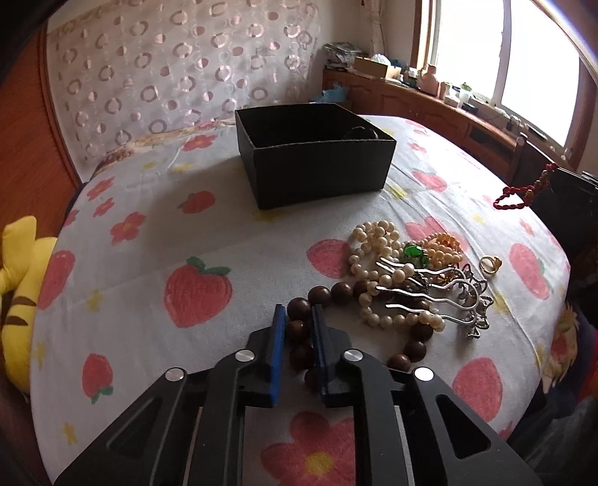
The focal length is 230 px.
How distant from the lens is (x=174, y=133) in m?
1.042

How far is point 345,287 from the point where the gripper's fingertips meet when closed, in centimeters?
3.2

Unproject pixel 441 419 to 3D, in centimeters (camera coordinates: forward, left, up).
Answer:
(4.3, -4.1, -4.7)

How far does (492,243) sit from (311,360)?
216 millimetres

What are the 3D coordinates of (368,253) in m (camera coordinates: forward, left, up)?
(0.154, -0.048, 0.001)

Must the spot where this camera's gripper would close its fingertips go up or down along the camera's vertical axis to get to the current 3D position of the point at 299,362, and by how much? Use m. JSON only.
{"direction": "down", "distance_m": 0.020}

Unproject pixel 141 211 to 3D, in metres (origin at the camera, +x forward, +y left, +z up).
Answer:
(0.193, 0.162, 0.044)

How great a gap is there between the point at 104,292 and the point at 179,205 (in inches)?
4.24

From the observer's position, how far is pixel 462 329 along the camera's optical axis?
12.1 cm

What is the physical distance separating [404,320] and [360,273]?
4.2 centimetres

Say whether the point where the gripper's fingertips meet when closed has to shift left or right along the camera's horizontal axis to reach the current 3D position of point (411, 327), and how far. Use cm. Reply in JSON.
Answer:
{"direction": "right", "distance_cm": 6.7}

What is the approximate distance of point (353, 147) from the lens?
0.168m

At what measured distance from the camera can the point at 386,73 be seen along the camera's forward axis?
48.46 inches

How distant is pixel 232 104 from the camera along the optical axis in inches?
64.87

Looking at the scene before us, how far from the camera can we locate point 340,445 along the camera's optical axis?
0.083m

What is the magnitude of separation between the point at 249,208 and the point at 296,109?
14.6cm

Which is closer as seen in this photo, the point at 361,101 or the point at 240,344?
the point at 240,344

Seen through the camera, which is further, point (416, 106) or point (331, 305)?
point (416, 106)

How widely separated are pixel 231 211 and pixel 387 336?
15.4 centimetres

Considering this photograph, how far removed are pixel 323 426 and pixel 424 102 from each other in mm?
1638

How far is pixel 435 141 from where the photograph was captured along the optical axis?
0.347 meters

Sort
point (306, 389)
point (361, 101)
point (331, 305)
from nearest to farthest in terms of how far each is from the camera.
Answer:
point (306, 389), point (331, 305), point (361, 101)

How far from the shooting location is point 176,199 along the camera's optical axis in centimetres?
20.3

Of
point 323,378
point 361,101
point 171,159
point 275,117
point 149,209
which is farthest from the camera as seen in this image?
point 361,101

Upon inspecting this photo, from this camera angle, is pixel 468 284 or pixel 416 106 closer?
pixel 468 284

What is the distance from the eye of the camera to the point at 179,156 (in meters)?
0.269

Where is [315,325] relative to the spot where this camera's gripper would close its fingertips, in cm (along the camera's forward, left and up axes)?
(-3.0, -0.8, 0.3)
